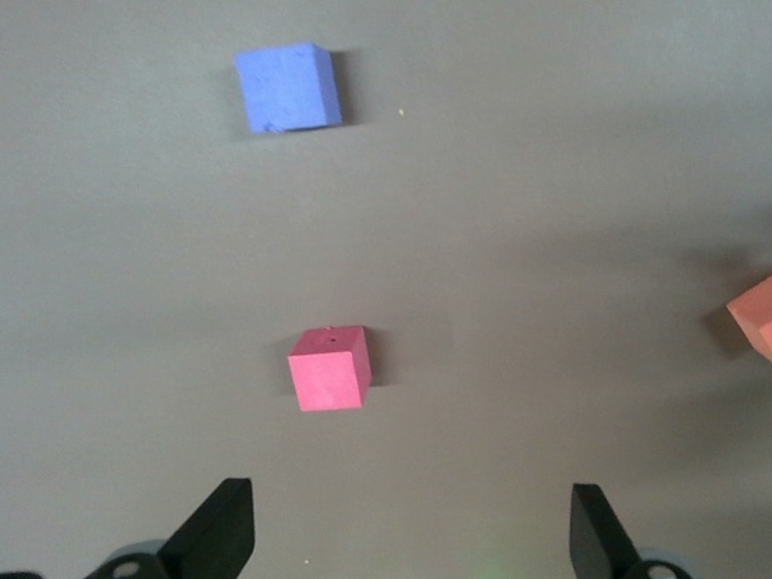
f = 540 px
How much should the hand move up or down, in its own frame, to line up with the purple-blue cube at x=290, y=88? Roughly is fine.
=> Up 21cm.
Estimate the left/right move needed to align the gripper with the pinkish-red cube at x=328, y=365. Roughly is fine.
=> Left 10cm.
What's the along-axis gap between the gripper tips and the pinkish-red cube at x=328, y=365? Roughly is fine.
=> 33cm.
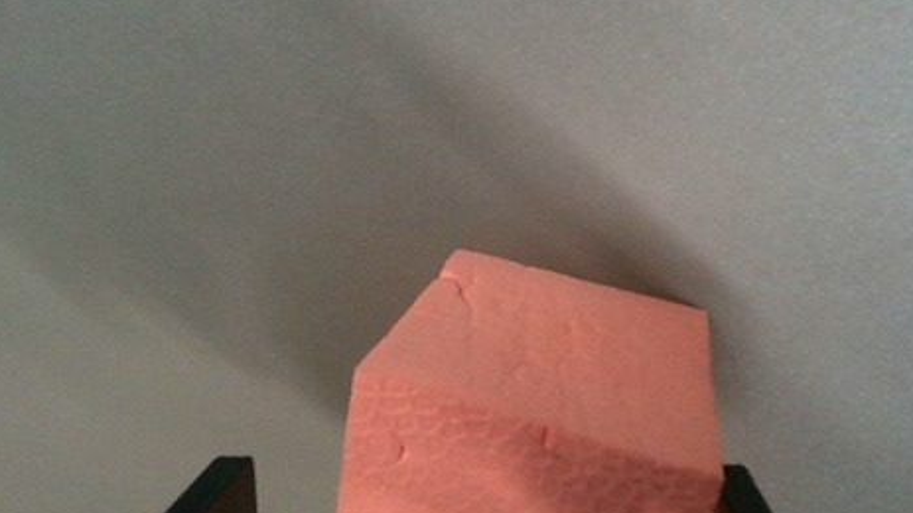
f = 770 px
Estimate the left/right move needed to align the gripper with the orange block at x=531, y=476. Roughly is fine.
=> Right 1cm.
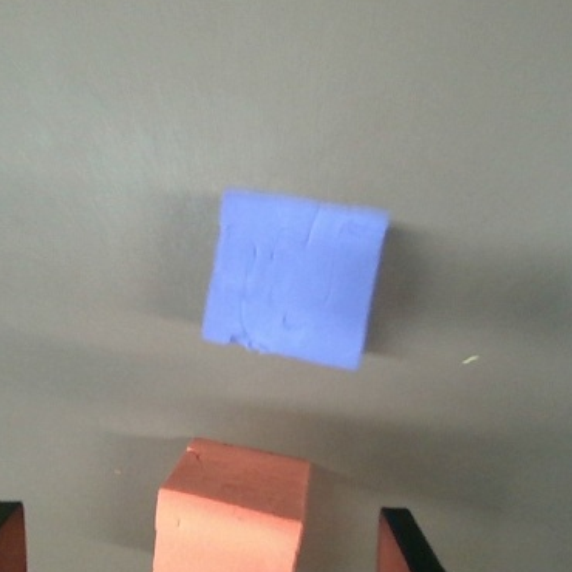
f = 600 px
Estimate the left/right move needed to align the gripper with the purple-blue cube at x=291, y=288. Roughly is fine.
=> Right 3cm.
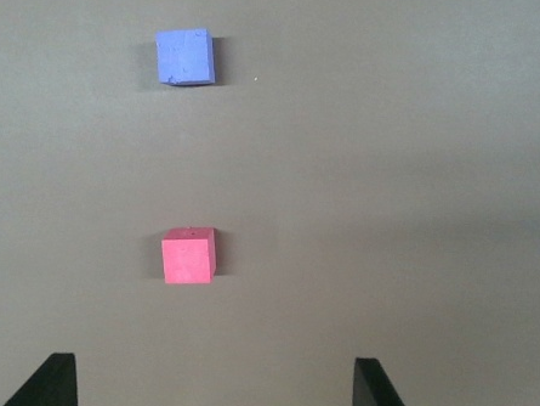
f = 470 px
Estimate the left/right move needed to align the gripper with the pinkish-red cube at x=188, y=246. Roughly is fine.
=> Left 6cm.
